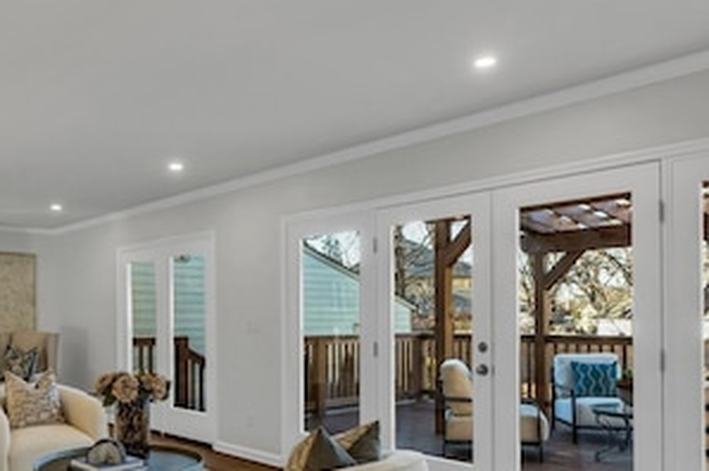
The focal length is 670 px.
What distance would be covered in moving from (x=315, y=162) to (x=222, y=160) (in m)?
0.70

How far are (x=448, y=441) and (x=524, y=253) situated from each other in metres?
1.26

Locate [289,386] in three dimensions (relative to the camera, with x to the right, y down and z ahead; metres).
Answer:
(-0.52, 1.19, 5.10)

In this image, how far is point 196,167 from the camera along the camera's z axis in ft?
17.5

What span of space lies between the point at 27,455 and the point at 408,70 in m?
3.13

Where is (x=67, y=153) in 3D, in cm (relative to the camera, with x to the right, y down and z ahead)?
(-209, -59, 476)

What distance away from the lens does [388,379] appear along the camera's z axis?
458cm

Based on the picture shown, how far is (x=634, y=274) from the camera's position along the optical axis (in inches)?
144

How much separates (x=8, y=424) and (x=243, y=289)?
2211 mm

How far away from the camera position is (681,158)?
3.58m

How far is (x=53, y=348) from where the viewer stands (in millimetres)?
7182

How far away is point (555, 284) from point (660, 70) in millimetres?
1136

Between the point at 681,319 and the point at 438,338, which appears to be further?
the point at 438,338

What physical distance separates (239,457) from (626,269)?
3363mm

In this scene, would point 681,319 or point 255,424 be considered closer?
point 681,319

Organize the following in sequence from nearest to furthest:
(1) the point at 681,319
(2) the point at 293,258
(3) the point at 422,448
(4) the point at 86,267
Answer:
(1) the point at 681,319, (3) the point at 422,448, (2) the point at 293,258, (4) the point at 86,267

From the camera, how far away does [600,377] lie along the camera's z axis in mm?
3774

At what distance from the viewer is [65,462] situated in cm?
323

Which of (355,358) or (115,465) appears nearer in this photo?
(115,465)

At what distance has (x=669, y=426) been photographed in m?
3.43

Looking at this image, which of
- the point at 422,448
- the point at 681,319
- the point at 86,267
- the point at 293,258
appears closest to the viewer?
the point at 681,319

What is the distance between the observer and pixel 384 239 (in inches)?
184

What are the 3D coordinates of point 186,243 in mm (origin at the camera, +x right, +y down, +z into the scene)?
(-1593, 93, 6217)
